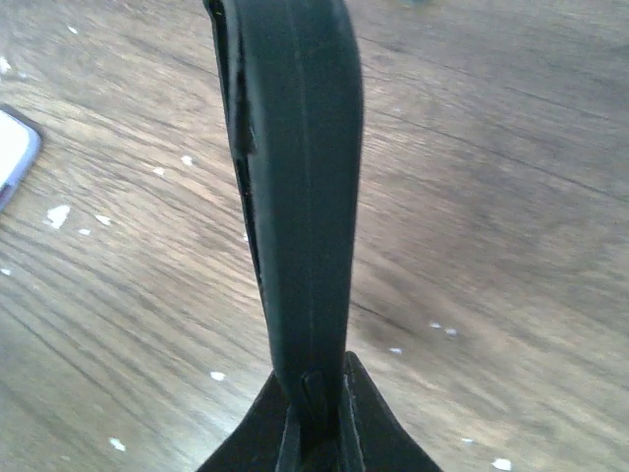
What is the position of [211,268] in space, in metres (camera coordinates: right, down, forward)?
(-0.064, 0.021, 0.243)

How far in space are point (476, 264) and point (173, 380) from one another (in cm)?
18.9

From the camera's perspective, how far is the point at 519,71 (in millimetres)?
221

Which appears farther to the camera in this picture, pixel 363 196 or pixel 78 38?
pixel 78 38

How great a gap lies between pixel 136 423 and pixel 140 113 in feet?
0.705

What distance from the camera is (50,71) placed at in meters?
0.322

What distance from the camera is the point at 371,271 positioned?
0.217 metres

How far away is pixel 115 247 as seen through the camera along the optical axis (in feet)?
0.871

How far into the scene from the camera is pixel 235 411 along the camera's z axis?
219mm

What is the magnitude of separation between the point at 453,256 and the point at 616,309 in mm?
78

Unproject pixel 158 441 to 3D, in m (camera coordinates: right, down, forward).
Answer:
(-0.092, 0.123, 0.227)

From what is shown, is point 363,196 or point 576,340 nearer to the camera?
point 576,340

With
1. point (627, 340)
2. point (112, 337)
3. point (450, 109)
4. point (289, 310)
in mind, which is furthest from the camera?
point (112, 337)

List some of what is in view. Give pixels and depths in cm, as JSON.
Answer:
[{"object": "case", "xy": [301, 187], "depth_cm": 4.2}]

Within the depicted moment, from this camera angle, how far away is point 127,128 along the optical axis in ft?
0.940

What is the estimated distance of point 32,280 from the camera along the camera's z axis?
27.8 centimetres

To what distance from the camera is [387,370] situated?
0.204 meters

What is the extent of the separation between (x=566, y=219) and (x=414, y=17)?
157mm
